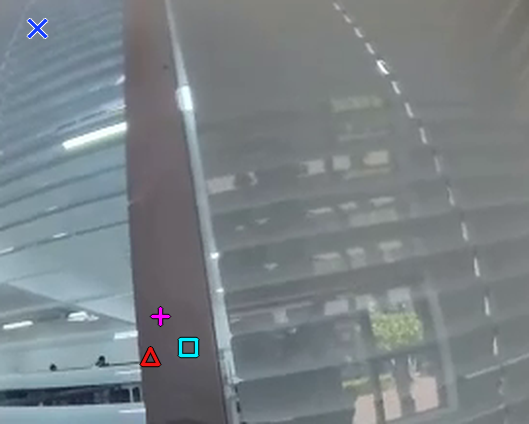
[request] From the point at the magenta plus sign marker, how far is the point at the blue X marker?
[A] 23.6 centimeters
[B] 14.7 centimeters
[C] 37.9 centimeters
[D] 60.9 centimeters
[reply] [C]
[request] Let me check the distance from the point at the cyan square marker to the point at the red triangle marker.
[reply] 1.6 centimeters.
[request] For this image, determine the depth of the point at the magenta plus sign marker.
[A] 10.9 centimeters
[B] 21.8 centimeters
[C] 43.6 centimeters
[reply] [A]
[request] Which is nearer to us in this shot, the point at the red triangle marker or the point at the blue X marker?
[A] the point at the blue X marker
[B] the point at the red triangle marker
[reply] [B]
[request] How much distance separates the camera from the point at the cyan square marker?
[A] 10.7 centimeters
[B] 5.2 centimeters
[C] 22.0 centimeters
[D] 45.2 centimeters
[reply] [A]
